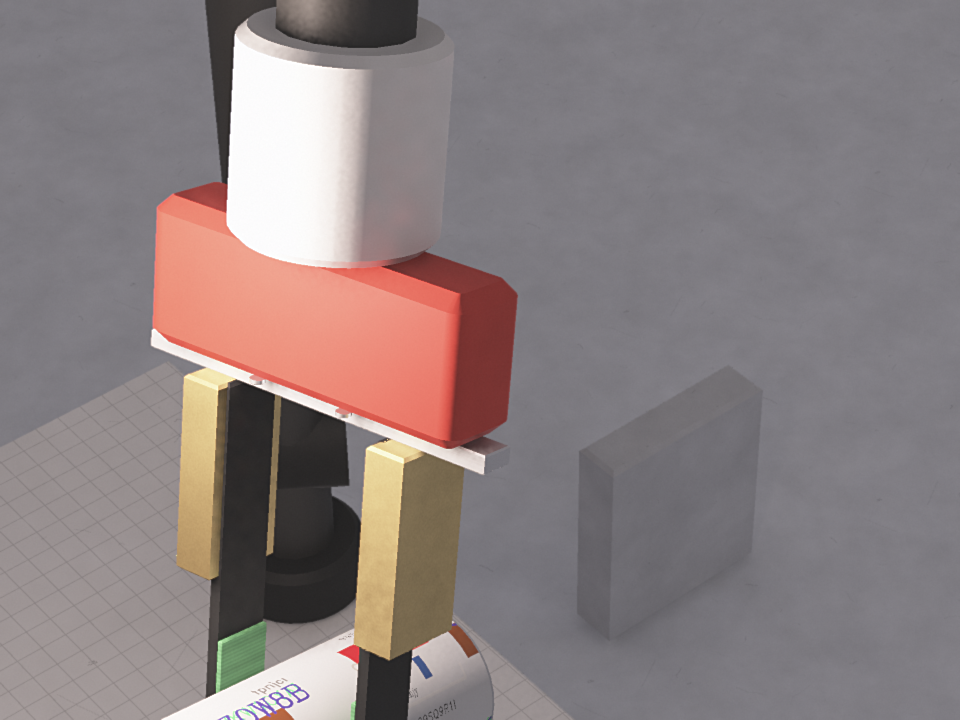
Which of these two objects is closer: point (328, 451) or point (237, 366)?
point (237, 366)

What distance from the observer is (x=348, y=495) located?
2.77 metres

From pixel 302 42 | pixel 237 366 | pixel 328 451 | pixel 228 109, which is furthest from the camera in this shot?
pixel 328 451

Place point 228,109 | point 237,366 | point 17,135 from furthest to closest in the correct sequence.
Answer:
1. point 17,135
2. point 228,109
3. point 237,366

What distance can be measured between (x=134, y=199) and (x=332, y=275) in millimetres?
2316

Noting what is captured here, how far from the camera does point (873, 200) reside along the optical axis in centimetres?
309.9

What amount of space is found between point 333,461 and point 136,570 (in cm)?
15.2

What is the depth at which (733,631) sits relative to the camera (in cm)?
262.5

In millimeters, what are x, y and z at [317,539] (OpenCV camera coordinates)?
(-81, 89, 1437)

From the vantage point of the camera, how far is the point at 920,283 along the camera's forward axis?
2993mm

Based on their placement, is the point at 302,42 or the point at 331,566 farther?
the point at 331,566

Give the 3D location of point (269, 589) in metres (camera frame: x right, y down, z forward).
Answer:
(-0.104, 0.114, 1.436)

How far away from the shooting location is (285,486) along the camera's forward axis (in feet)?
4.60

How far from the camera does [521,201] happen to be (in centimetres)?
310.5

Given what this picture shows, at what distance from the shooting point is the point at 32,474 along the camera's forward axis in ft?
5.05

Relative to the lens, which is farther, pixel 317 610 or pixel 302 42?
pixel 317 610

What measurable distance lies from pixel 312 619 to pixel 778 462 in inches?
54.90

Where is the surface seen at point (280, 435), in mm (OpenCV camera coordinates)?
(-95, 36, 1381)

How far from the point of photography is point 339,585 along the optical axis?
144.4 centimetres

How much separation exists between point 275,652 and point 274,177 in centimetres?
66.2

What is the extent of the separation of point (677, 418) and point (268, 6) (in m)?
1.39

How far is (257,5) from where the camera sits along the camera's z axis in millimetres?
1178

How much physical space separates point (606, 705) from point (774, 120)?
89.0 centimetres
